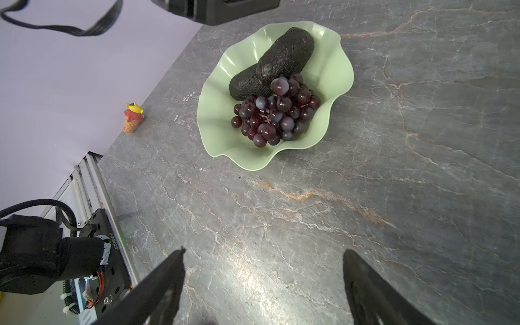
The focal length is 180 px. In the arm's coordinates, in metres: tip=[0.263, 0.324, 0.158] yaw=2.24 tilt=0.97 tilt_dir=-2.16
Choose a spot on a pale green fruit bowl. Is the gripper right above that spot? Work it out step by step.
Pale green fruit bowl: at (327, 73)
Spot straight below the gripper: (310, 252)
Offset right in the image: about 0.053 m
Offset up in the image: about 0.203 m
Image right, in the arm's axes = (cos(yaw), sin(yaw)) = (cos(2.24), sin(2.24)) = (-0.620, 0.784)
Image up, in the arm's axes = (-sin(yaw), cos(yaw)) = (-0.784, -0.620)
Move = offset right * image right + offset up * image up = 0.053 * (-0.620, 0.784) + 0.203 * (-0.784, -0.620) = (-0.192, -0.084) m
Target = tip + move = (0.263, 0.324) + (-0.192, -0.084) = (0.071, 0.240) m
Distance to move = sqrt((-0.192)^2 + (-0.084)^2) = 0.210 m
Lined up (within 0.02 m)? 0.210 >= 0.02, so no
